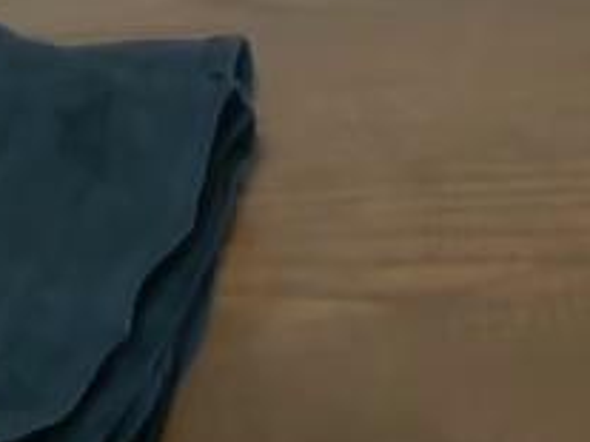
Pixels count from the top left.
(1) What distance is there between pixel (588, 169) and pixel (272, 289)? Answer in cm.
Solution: 14.0 cm
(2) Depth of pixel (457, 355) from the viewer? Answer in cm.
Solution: 30.9 cm
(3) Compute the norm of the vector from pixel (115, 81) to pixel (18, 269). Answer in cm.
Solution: 9.6 cm
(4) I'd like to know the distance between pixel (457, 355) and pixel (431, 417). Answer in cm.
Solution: 2.7 cm
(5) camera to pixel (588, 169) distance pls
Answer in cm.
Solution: 37.1 cm
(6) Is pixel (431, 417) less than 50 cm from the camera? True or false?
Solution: True
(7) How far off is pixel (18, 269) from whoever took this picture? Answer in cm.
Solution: 31.1 cm
